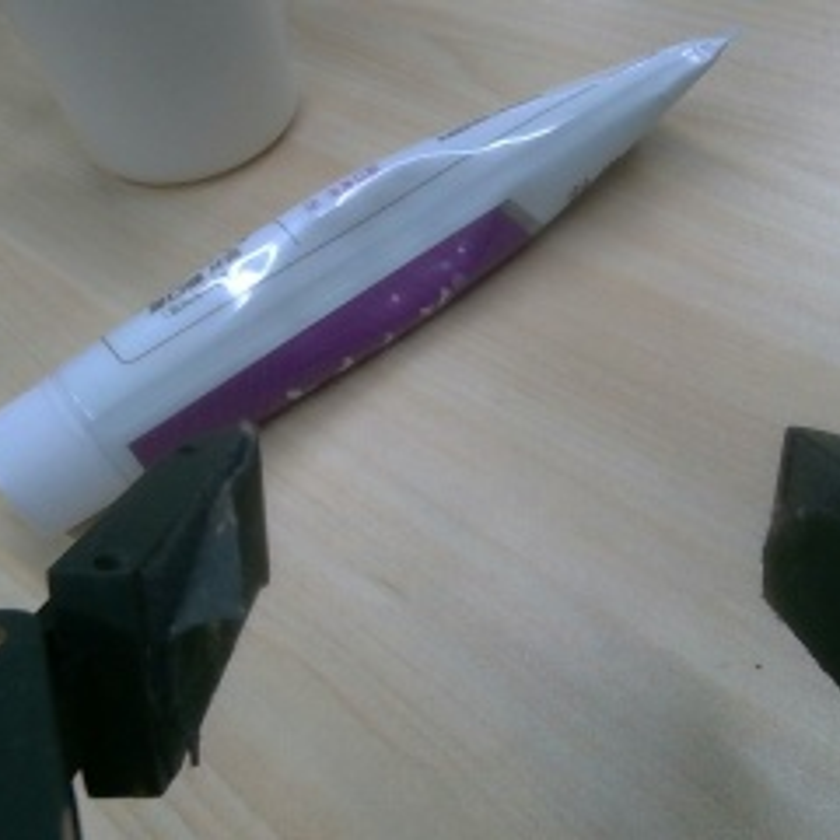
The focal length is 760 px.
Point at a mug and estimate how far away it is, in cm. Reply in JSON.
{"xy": [169, 68], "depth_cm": 19.8}
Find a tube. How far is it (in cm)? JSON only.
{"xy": [372, 264], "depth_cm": 16.7}
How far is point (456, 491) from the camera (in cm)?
15.6
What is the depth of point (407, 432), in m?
0.166
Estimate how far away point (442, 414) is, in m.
0.167
